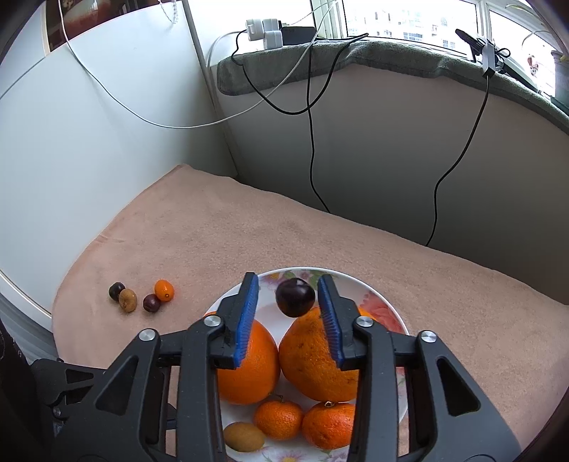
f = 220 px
The distance between the camera and pixel x=378, y=352 comes out to 59 mm.
Seen from the camera, pixel x=367, y=248 lies at a depth of 226 mm.
Seen from the camera, pixel x=388, y=208 lies at a depth of 361 mm.
The z-distance from the camera to pixel x=430, y=164 is 258 mm.
Measured from the camera, pixel x=349, y=304 is 91 mm away.
Pixel x=143, y=156 is at a depth of 365 mm.
